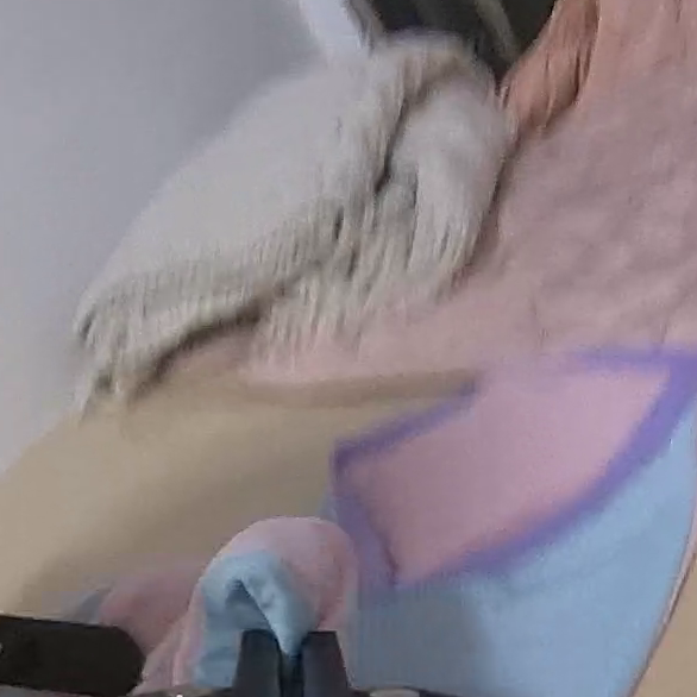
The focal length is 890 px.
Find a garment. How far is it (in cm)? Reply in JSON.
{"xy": [345, 192], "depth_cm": 49.3}
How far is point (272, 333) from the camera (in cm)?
53.3
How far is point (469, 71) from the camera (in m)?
0.643
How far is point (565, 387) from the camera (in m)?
0.334
